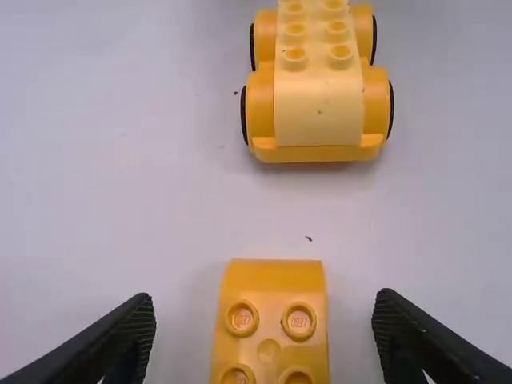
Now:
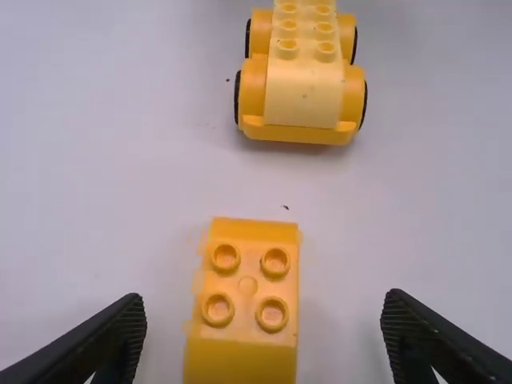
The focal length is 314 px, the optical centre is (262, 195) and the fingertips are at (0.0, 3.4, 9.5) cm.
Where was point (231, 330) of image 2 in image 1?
out of view
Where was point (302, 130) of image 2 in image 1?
[320, 149]
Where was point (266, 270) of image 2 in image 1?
[288, 332]
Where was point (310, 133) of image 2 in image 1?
[330, 151]
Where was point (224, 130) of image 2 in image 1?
[234, 148]
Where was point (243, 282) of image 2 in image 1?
[263, 346]
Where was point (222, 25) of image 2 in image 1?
[225, 27]
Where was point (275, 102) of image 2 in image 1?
[287, 121]
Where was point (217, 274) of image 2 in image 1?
[233, 338]
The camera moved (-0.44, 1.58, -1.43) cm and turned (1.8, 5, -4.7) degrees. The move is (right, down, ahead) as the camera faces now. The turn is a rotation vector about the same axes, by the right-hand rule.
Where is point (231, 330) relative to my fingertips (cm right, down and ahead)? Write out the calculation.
In image 1: out of view, so can't triangulate
Depth ≈ 8.6 cm
Right of the camera = (x - centre x) · depth / focal length = (231 - 262) · 8.6 / 314 = -0.8 cm
Down from the camera = (y - centre y) · depth / focal length = (330 - 195) · 8.6 / 314 = 3.7 cm
Offset = (right, down, depth) - fingertips = (-0.8, 3.7, 8.6) - (0.0, 3.4, 9.5) = (-0.8, 0.3, -0.9) cm
Is that point where the fingertips would close? yes
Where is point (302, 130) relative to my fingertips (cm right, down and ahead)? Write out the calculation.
In image 1: (320, 149)
Lens distortion: small
With the camera's turn undone = (320, 149) rotated by (-1.8, -5, 4.7) degrees = (295, 163)
Shift in y = 163 - 130 = 33 px
Pixels from centre = 163 - 195 = -32 px
Depth = (focal length · move down - pixels from centre · move ahead) / shift = (314 · 1.58 - (-32) · (-1.43)) / 33 = (496.12 - 45.76) / 33 = 450.36 / 33 = 13.6 cm
Right of the camera = (x - centre x) · depth / focal length = (302 - 262) · 13.6 / 314 = 1.7 cm
Down from the camera = (y - centre y) · depth / focal length = (130 - 195) · 13.6 / 314 = -2.8 cm
Offset = (right, down, depth) - fingertips = (1.7, -2.8, 13.6) - (0.0, 3.4, 9.5) = (1.7, -6.2, 4.1) cm
Is that point where the fingertips would close? no
